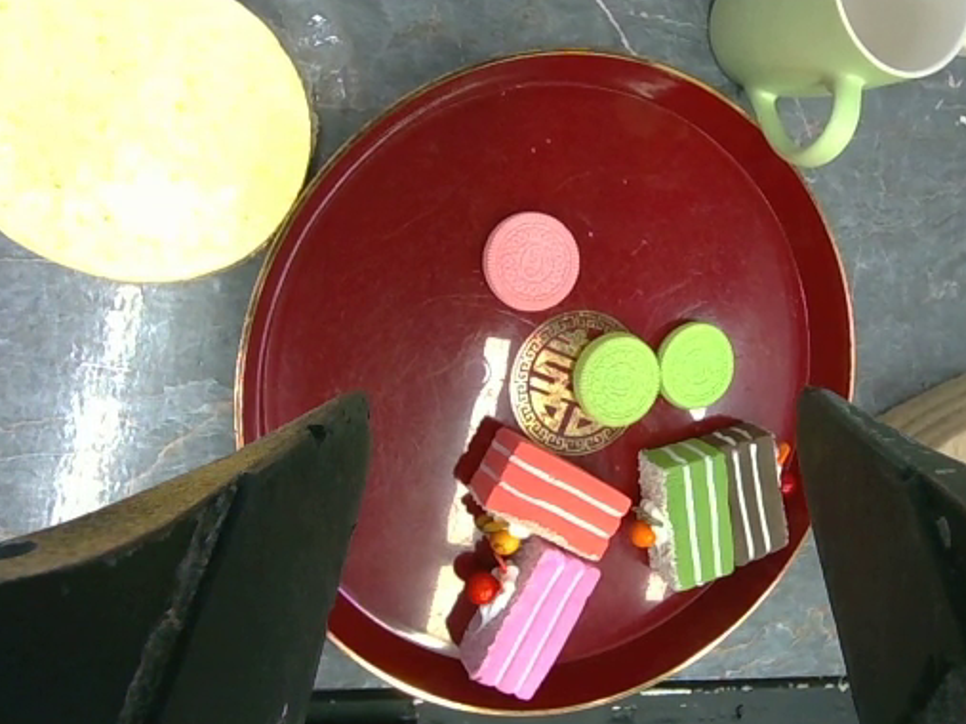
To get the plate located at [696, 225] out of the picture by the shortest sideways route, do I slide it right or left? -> right
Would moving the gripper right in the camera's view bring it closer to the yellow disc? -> no
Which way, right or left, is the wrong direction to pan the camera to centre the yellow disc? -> right
